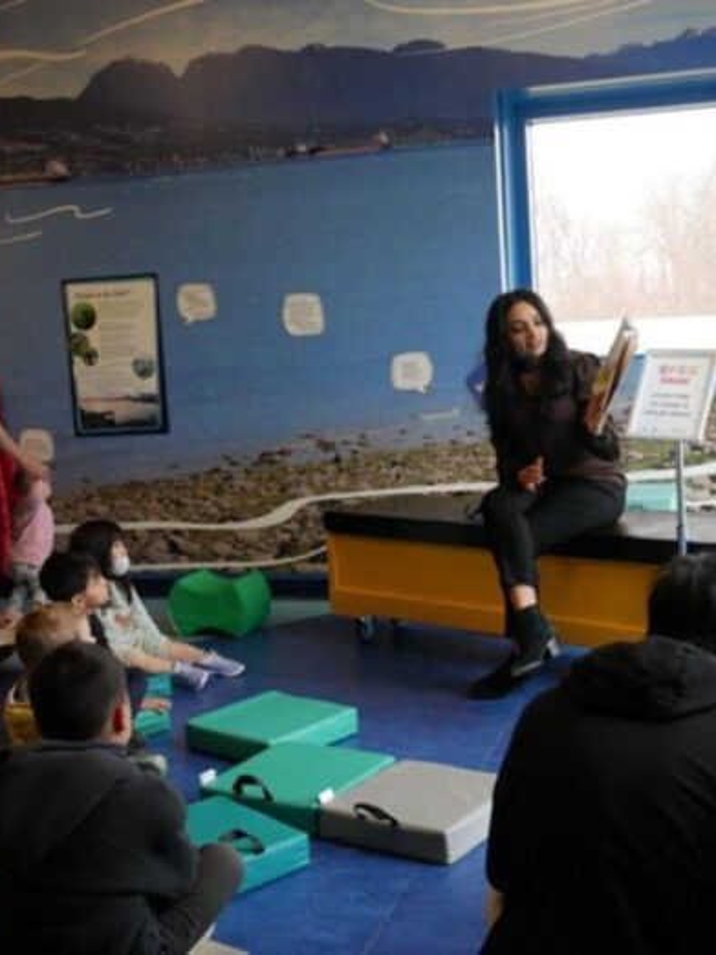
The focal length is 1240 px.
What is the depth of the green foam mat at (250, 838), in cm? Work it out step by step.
Endpoints: (192, 841), (310, 841)
True size ≈ 29.1 cm
Apparent size = 310 - 192 = 118 px
Distance from the camera = focal length · true size / apparent size = 1240 · 29.1 / 118 = 305.8 cm
